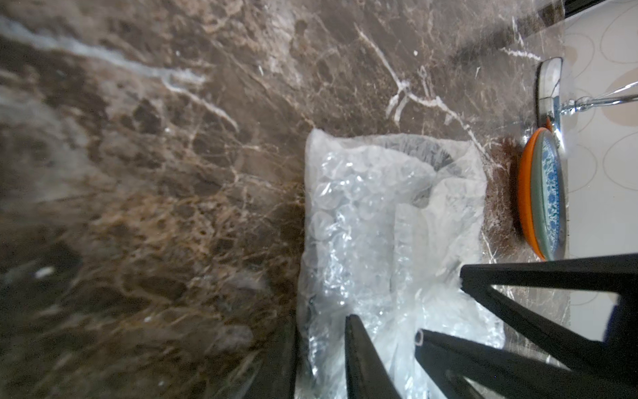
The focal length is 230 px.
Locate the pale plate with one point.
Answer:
(546,192)

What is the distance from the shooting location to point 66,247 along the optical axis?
0.061 meters

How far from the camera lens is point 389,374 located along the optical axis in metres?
0.113

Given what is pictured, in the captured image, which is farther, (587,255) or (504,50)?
(587,255)

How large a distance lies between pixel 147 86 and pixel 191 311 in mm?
71

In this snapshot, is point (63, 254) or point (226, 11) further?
point (226, 11)

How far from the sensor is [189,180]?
0.078 metres

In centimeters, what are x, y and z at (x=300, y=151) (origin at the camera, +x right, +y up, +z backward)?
(-0.9, 2.1, -10.3)

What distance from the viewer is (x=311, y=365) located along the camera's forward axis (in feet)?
0.316

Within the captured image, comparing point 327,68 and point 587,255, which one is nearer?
point 327,68

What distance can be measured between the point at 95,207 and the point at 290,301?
74mm

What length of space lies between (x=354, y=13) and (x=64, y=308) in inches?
6.46

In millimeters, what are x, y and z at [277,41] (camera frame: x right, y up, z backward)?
(-18, 64, -98)

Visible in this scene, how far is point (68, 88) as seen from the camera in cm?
6.2

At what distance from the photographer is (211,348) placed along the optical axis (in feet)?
0.268

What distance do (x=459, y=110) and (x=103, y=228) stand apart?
0.771ft

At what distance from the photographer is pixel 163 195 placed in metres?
0.074

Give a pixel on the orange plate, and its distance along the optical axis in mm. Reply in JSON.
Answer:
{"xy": [522, 192], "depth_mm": 244}

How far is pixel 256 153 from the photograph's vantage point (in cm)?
9.2
